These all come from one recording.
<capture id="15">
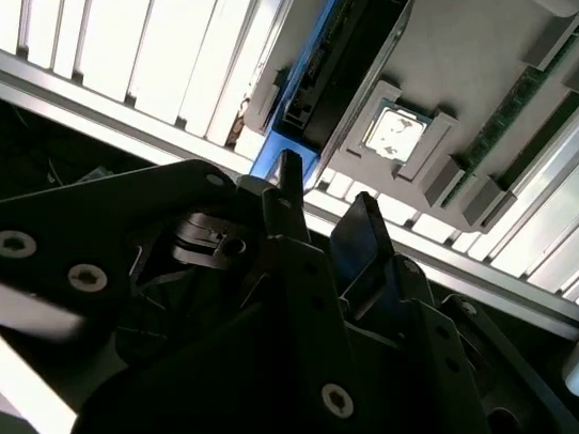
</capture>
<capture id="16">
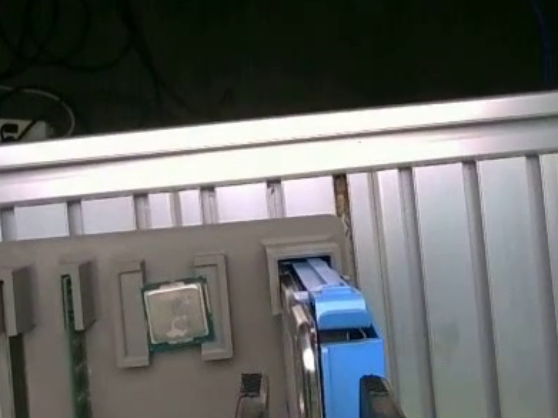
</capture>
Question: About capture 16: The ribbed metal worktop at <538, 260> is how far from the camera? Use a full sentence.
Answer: The depth of the ribbed metal worktop at <538, 260> is 34 cm.

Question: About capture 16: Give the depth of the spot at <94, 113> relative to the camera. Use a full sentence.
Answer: The distance from the camera to the spot at <94, 113> is 114 cm.

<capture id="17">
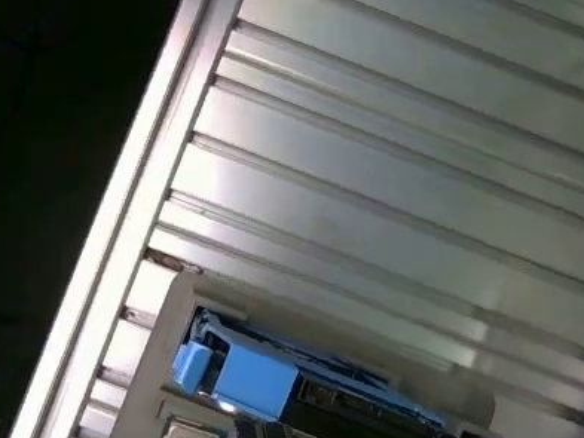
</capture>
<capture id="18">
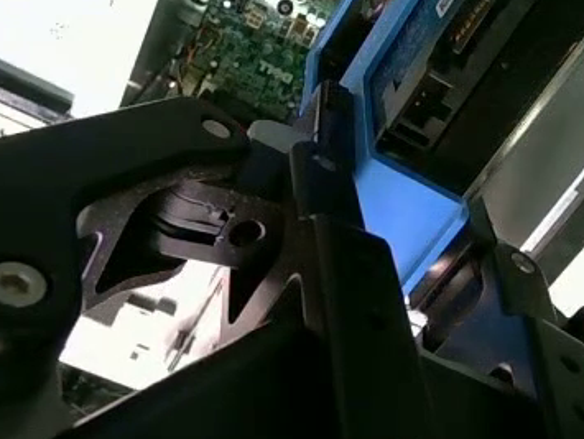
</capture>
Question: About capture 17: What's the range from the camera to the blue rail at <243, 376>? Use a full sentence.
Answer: Along the camera's viewing axis, the blue rail at <243, 376> is 21 cm out.

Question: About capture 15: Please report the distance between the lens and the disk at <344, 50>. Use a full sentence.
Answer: Measured from the camera, the disk at <344, 50> is 14 cm away.

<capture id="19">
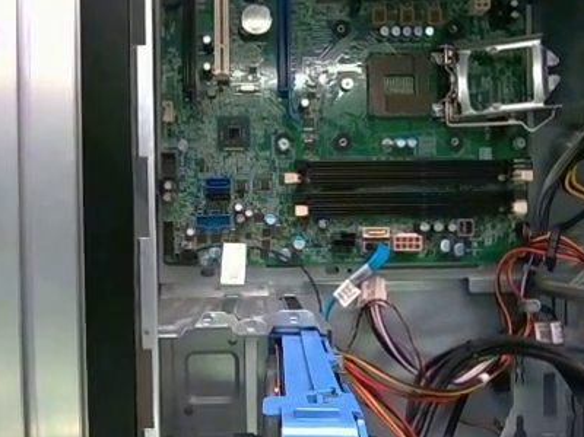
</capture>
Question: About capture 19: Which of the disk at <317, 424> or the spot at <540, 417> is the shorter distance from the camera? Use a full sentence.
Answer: Comparing the disk at <317, 424> and the spot at <540, 417>, the smaller distance from the camera belongs to the disk at <317, 424>.

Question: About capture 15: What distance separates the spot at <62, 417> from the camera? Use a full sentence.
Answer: The spot at <62, 417> sits 6 cm from the camera.

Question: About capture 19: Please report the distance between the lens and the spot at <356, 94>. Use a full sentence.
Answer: The camera is separated from the spot at <356, 94> by 39 cm.

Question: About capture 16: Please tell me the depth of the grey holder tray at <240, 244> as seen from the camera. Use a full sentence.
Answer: From the lens, the grey holder tray at <240, 244> is about 33 cm away.

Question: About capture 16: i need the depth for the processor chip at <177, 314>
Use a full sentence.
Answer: The processor chip at <177, 314> has a depth from the camera of 32 cm.

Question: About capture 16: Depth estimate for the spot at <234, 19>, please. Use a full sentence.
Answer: The z-distance from the camera to the spot at <234, 19> is 114 cm.

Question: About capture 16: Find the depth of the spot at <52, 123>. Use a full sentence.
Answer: The distance between the camera and the spot at <52, 123> comes out to 114 cm.

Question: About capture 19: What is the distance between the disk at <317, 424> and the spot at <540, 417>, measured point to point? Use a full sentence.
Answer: From the disk at <317, 424> to the spot at <540, 417> it is 27 cm.

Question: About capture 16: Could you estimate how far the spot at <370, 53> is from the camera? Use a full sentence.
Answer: From where the picture was taken, the spot at <370, 53> is about 115 cm away.

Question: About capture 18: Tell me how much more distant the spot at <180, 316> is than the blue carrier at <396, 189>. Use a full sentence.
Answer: The depth offset of the spot at <180, 316> relative to the blue carrier at <396, 189> is 49 cm.

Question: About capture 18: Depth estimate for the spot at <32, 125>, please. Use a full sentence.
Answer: The distance between the camera and the spot at <32, 125> comes out to 35 cm.

